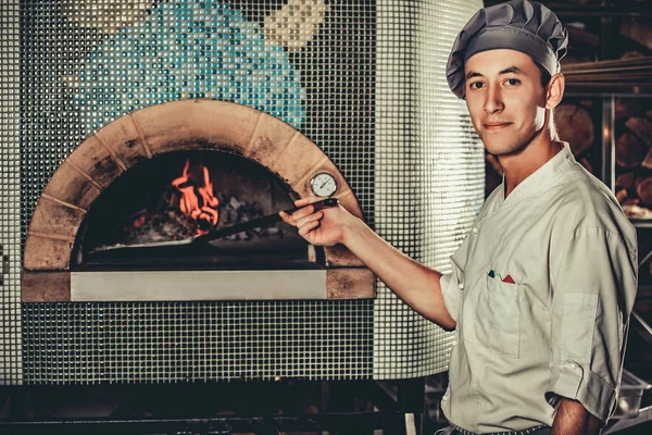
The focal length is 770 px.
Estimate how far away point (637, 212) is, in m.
6.44
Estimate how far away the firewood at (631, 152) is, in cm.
645.3
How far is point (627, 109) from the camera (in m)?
6.50
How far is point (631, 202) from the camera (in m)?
6.48
